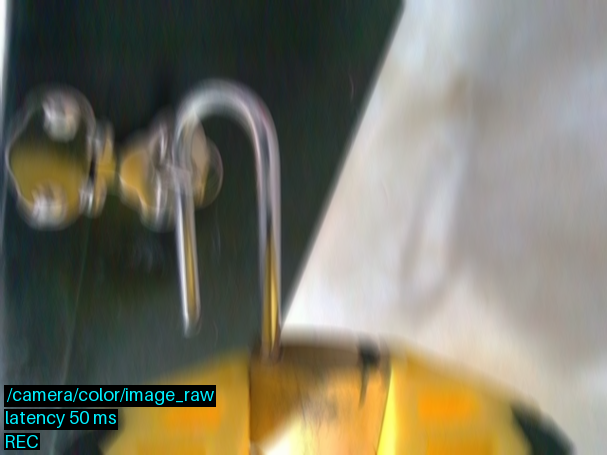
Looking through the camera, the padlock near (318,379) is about 7.6 cm away.
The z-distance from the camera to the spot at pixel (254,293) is 13.6 cm.
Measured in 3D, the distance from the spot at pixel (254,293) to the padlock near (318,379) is 6.4 cm.
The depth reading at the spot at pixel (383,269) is 10.9 cm.
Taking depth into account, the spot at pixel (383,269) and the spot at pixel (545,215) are 4.3 cm apart.
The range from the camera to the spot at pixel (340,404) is 7.7 cm.
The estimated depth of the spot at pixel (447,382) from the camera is 7.4 cm.
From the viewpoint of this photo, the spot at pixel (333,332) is 12.2 cm away.
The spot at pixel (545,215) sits 8.0 cm from the camera.
